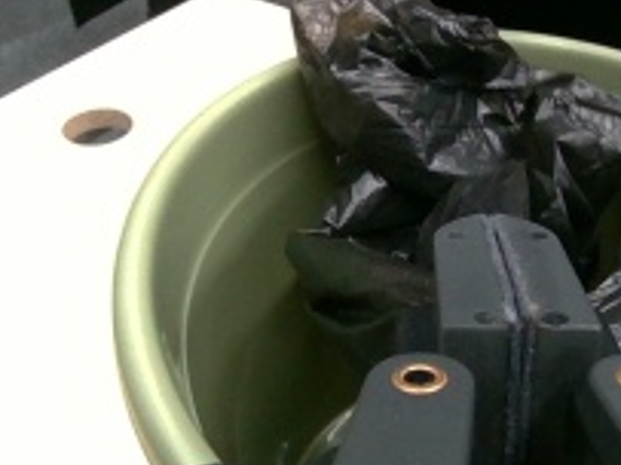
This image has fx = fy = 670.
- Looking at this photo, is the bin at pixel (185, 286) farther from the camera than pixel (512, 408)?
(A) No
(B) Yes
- B
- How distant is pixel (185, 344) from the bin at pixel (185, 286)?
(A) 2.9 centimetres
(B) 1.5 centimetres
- B
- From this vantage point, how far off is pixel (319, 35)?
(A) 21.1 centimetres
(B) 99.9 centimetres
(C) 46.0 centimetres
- A
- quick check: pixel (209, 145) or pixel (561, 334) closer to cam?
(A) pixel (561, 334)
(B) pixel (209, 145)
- A
